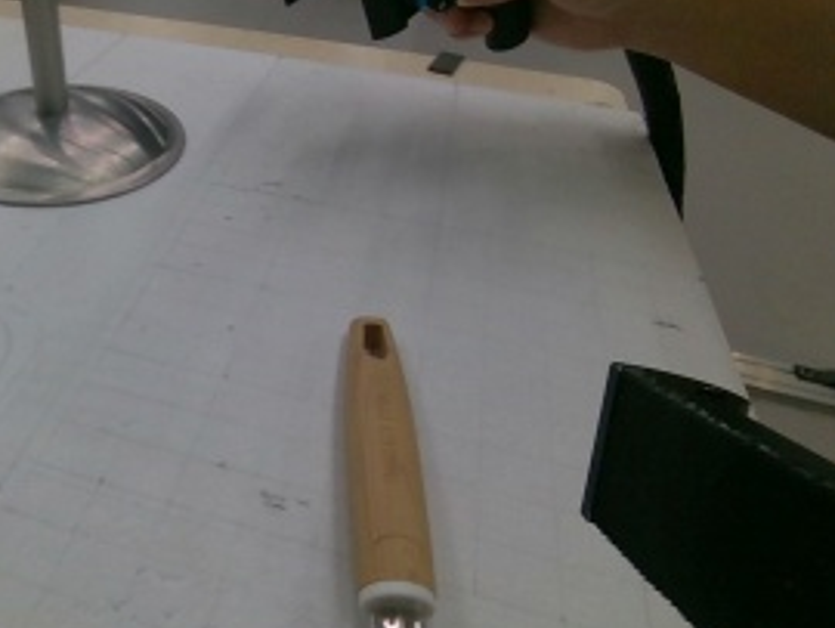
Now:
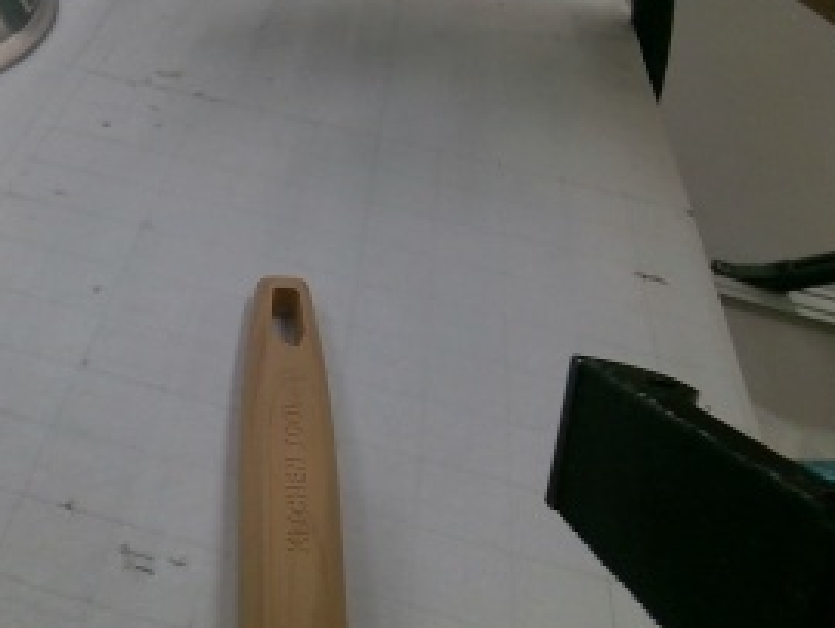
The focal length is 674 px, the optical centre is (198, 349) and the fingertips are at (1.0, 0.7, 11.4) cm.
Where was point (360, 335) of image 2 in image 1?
[431, 360]
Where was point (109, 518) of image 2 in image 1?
[251, 473]
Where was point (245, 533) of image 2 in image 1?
[353, 476]
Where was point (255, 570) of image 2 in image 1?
[362, 495]
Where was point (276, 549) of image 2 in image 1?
[376, 481]
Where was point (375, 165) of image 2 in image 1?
[438, 245]
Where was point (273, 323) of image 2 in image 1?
[365, 345]
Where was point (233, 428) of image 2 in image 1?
[337, 419]
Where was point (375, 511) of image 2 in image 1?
[448, 478]
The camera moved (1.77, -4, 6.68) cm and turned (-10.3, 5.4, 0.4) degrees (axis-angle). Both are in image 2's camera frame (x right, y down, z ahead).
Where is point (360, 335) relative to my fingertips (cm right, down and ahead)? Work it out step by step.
In image 1: (431, 360)
Lens distortion: small
Without the rotation = (431, 360) rotated by (10.3, -5.4, -0.4) degrees = (364, 238)
Disparity in y = 238 − 335 = -97 px
Pixels from centre = 238 − 349 = -111 px
Depth = (focal length × move down − pixels from centre × move ahead) / disparity = (674 × (-4) − (-111) × 6.68) / (-97) = (-2696 − (-741.48)) / (-97) = -1954.52 / (-97) = 20.1 cm
Right of the camera = (x − centre x) × depth / focal length = (360 − 198) × 20.1 / 674 = 4.8 cm
Down from the camera = (y − centre y) × depth / focal length = (335 − 349) × 20.1 / 674 = -0.4 cm
From the fingertips = (right, down, depth) − fingertips = (4.8, -0.4, 20.1) − (1.0, 0.7, 11.4) = (3.8, -1.1, 8.7) cm
Between the fingers? no
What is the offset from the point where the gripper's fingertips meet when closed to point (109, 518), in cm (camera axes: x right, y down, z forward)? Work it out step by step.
In image 1: (251, 473)
Lens distortion: small
Without the rotation = (251, 473) rotated by (10.3, -5.4, -0.4) degrees = (187, 350)
Disparity in y = 350 − 518 = -168 px
Pixels from centre = 350 − 349 = 1 px
Depth = (focal length × move down − pixels from centre × move ahead) / disparity = (674 × (-4) − 1 × 6.68) / (-168) = (-2696 − 6.68) / (-168) = -2702.68 / (-168) = 16.1 cm
Right of the camera = (x − centre x) × depth / focal length = (109 − 198) × 16.1 / 674 = -2.1 cm
Down from the camera = (y − centre y) × depth / focal length = (518 − 349) × 16.1 / 674 = 4.0 cm
From the fingertips = (right, down, depth) − fingertips = (-2.1, 4.0, 16.1) − (1.0, 0.7, 11.4) = (-3.1, 3.3, 4.7) cm
Between the fingers? no
